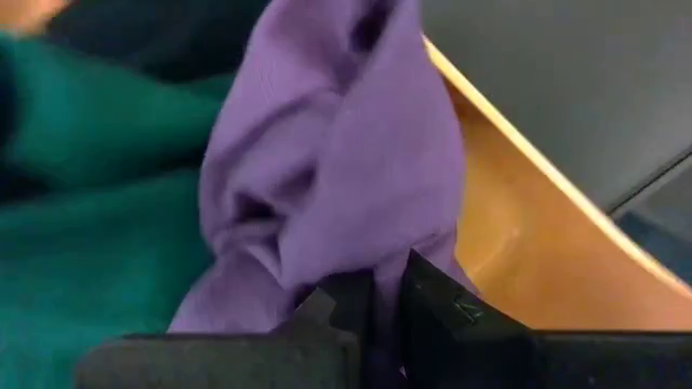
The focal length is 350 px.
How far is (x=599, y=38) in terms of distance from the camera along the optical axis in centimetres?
16.6

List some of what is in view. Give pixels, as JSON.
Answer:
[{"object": "purple towel", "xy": [335, 162]}, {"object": "dark green towel", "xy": [87, 173]}]

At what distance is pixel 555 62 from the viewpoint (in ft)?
0.561

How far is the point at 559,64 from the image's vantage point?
171 millimetres

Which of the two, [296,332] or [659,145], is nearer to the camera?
[296,332]

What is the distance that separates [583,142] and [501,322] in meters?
0.179

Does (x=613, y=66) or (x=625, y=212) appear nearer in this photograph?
(x=613, y=66)

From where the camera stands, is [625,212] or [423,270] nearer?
[423,270]

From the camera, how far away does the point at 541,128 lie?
18.9 centimetres

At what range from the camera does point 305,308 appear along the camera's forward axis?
67 mm

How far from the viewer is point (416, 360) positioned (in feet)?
0.264

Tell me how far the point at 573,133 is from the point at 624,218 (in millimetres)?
75

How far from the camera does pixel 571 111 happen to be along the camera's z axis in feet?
0.608

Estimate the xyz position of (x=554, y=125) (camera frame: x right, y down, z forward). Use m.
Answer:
(0.111, -0.040, 0.189)

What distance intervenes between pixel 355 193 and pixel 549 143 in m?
0.159

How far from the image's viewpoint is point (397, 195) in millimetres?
87

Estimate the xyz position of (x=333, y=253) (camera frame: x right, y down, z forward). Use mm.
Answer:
(-4, 13, 84)

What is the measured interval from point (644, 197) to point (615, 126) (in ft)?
0.183
